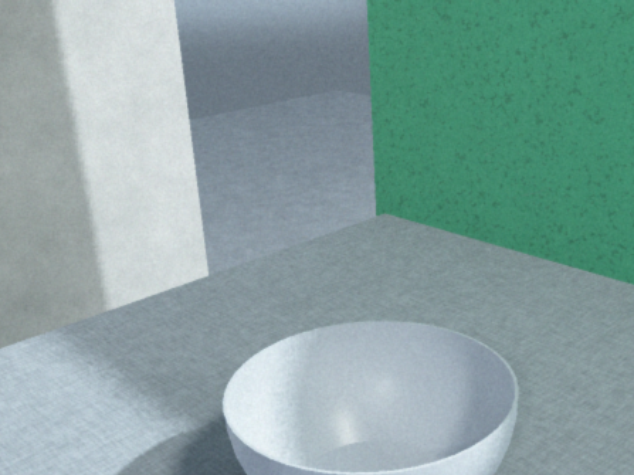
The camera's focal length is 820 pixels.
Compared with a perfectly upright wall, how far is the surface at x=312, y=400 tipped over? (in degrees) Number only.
31
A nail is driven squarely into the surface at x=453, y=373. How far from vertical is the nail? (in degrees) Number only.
72
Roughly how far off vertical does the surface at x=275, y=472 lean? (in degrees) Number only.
4
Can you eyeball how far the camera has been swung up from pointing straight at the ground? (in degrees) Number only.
70
